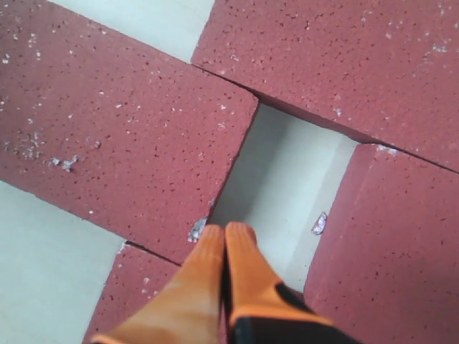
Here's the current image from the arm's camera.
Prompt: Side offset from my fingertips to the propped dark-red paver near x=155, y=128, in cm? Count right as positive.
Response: -4.5

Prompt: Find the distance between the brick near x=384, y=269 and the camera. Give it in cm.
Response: 21.9

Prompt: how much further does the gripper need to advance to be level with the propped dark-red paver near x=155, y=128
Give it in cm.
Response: 11.8

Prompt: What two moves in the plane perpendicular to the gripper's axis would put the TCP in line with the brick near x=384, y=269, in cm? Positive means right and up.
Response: 9.7, -6.9

